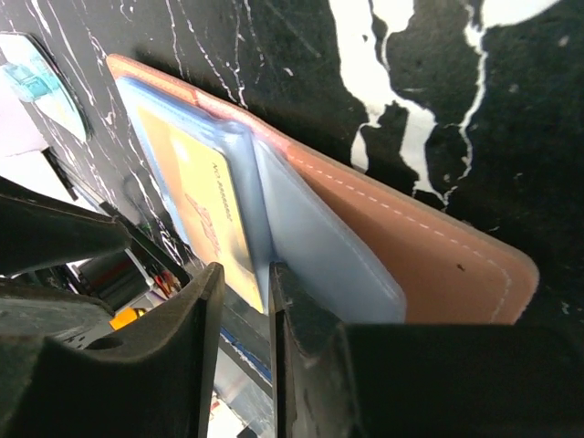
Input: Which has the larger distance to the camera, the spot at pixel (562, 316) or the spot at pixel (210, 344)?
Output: the spot at pixel (210, 344)
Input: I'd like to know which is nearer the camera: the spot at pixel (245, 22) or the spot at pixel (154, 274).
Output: the spot at pixel (245, 22)
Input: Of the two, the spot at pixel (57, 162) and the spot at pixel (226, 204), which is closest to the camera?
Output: the spot at pixel (226, 204)
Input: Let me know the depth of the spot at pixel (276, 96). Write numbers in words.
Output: ninety-nine millimetres
